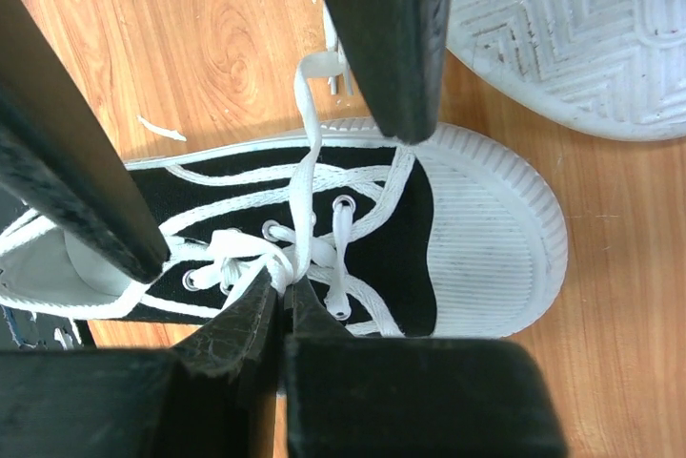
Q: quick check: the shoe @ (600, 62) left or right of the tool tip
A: right
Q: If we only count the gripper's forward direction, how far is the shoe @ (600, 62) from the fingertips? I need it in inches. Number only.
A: 1.3
